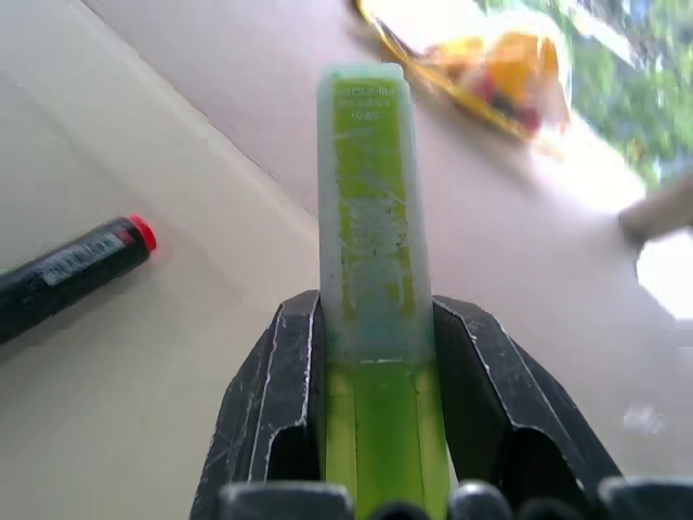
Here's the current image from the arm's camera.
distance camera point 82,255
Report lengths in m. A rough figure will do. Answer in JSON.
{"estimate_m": 0.15}

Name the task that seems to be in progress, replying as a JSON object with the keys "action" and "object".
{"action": "holding", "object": "green pen-like item with a translucent cap"}

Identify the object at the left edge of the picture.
a black marker with a red end

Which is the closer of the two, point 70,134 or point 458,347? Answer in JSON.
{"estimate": "point 458,347"}

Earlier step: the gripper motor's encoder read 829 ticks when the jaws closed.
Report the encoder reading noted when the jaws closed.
829 ticks

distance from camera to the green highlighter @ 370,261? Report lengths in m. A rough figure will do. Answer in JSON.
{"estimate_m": 0.09}

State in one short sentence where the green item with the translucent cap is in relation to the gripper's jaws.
The green item is between the gripper's two black jaws.

